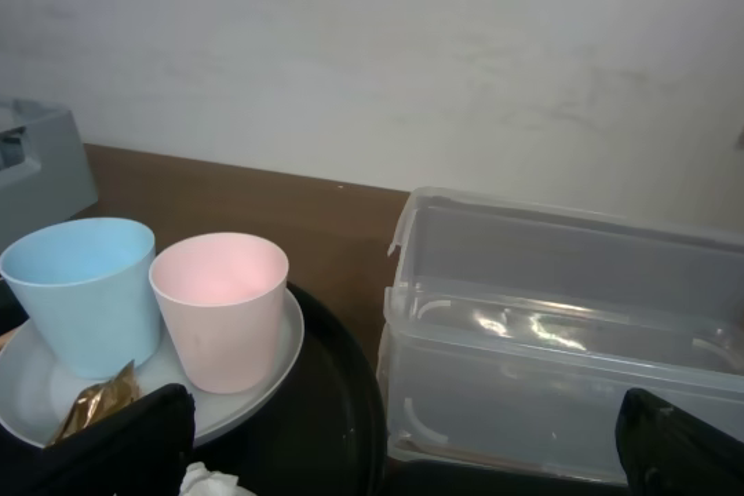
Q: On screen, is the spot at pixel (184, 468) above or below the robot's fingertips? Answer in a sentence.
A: The spot at pixel (184, 468) appears below the robot's fingertips in the picture.
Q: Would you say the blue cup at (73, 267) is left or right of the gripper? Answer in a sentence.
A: The answer is left.
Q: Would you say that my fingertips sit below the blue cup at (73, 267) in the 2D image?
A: Yes.
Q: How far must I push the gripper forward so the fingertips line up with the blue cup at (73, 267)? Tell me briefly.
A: 17.9 cm.
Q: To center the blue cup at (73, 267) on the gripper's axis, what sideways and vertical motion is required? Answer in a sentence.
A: Move 21.1 cm to the left and 5.9 cm down.
